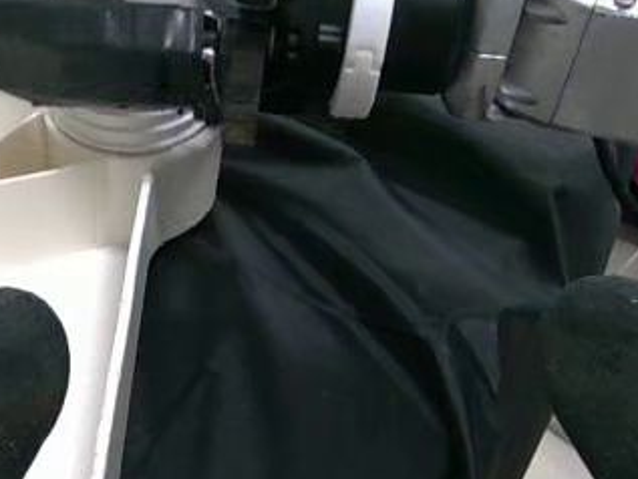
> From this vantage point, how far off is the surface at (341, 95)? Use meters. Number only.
0.218
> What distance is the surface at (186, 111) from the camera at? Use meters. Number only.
0.216
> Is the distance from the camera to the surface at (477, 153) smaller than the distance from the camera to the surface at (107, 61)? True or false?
False.
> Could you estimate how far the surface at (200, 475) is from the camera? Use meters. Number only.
0.198
